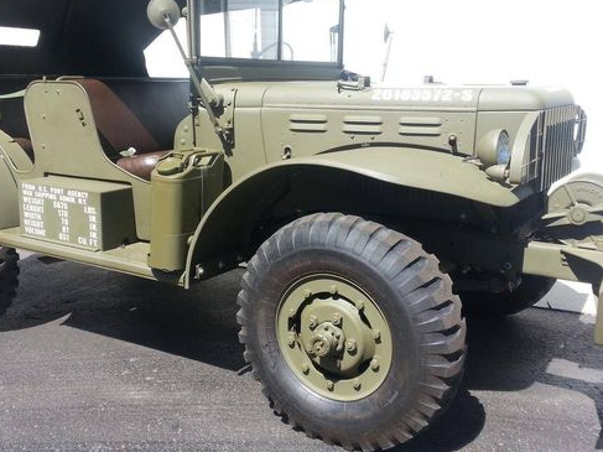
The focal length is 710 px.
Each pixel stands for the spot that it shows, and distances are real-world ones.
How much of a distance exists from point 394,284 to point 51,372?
2098 millimetres

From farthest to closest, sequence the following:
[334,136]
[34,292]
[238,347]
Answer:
[34,292]
[238,347]
[334,136]

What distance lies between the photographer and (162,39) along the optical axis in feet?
24.4

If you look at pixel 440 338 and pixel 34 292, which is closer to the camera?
pixel 440 338

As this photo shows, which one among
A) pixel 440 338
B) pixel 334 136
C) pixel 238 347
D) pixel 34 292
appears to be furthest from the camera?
pixel 34 292

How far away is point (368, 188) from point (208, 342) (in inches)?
61.1

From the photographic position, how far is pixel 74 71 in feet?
17.8

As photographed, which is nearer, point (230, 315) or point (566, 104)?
point (566, 104)

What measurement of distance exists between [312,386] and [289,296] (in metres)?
0.41

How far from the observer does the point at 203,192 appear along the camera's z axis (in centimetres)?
348

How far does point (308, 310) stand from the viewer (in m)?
3.10

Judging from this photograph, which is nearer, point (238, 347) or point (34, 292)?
point (238, 347)

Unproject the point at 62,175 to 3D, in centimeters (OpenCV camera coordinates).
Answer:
(-140, -30, 410)

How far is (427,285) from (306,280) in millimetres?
540

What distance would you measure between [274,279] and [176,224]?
23.5 inches

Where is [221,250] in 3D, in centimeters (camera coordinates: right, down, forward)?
(-41, 12, 357)

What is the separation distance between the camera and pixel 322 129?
11.1 ft

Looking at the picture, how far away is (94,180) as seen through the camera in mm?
3967

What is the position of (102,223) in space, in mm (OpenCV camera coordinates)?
(-1051, -13, 3701)

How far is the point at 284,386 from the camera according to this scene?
316 cm

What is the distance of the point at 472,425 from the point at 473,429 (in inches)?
1.3

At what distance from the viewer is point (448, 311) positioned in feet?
9.26

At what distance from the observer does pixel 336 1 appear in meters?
4.46
